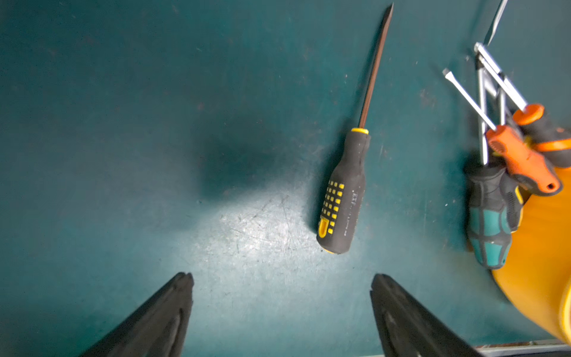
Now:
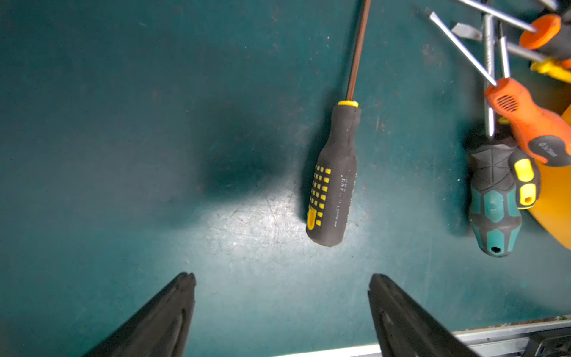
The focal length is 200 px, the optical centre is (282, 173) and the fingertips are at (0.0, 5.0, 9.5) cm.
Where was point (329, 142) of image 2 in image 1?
[342, 162]
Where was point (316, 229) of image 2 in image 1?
[327, 237]
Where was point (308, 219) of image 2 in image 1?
[319, 227]
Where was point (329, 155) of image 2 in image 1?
[343, 173]
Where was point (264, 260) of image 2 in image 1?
[275, 264]
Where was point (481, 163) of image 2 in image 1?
[478, 187]
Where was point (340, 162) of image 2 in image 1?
[352, 179]
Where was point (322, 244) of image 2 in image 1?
[332, 251]
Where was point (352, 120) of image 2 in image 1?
[363, 144]
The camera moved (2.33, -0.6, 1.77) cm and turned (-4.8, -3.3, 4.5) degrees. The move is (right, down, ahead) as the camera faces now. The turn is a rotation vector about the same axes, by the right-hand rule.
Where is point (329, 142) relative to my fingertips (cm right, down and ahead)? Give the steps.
Same point in image 1: (342, 162)
Lens distortion: small
Without the rotation = (342, 162) rotated by (4.8, 3.3, -4.5) degrees = (354, 139)
Disparity in x = 354 - 329 = 25 px
Pixels from centre = 354 - 282 = 72 px
Depth = (focal length * move right - pixels from centre * move ahead) / disparity = (200 * 2.33 - 72 * 1.77) / 25 = (466 - 127.44) / 25 = 338.56 / 25 = 13.5 cm
Right of the camera = (x - centre x) * depth / focal length = (329 - 282) * 13.5 / 200 = 3.2 cm
Down from the camera = (y - centre y) * depth / focal length = (142 - 173) * 13.5 / 200 = -2.1 cm
Offset = (right, down, depth) - fingertips = (3.2, -2.1, 13.5) - (0.0, 5.0, 9.5) = (3.2, -7.1, 4.0) cm
Is that point where the fingertips would close? no
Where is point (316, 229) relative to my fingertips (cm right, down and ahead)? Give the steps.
Same point in image 1: (327, 237)
Lens distortion: small
Without the rotation = (327, 237) rotated by (4.8, 3.3, -4.5) degrees = (342, 216)
Disparity in x = 342 - 316 = 26 px
Pixels from centre = 342 - 282 = 60 px
Depth = (focal length * move right - pixels from centre * move ahead) / disparity = (200 * 2.33 - 60 * 1.77) / 26 = (466 - 106.2) / 26 = 359.8 / 26 = 13.8 cm
Right of the camera: about 2.3 cm
Down from the camera: about 3.6 cm
Offset = (right, down, depth) - fingertips = (2.3, 3.6, 13.8) - (0.0, 5.0, 9.5) = (2.3, -1.4, 4.3) cm
Is that point where the fingertips would close? no
